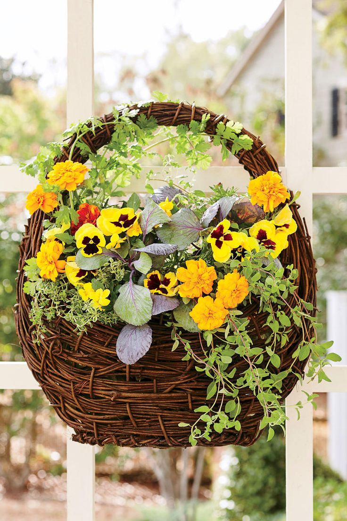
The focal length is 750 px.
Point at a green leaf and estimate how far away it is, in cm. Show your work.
Pixel: (181, 229)
Opposite edges: (161, 240), (198, 219)
Apparent span = √((198 - 161)² + (240 - 219)²) = 43 px
True span ≈ 5.8 cm
Depth = focal length · true span / apparent span = 750 · 5.8 / 43 = 101.2 cm
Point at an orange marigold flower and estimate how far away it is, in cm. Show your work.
Pixel: (268, 191)
Opposite edges: (248, 189), (288, 194)
Apparent span = √((288 - 248)² + (194 - 189)²) = 40 px
True span ≈ 5.6 cm
Depth = focal length · true span / apparent span = 750 · 5.6 / 40 = 105.0 cm
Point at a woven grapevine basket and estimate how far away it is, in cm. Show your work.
Pixel: (161, 368)
Opposite edges: (94, 444), (250, 134)
Apparent span = √((250 - 94)² + (444 - 134)²) = 347 px
True span ≈ 47.1 cm
Depth = focal length · true span / apparent span = 750 · 47.1 / 347 = 101.8 cm
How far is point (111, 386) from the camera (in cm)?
100.4
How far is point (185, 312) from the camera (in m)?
0.99
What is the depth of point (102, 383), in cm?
100.6
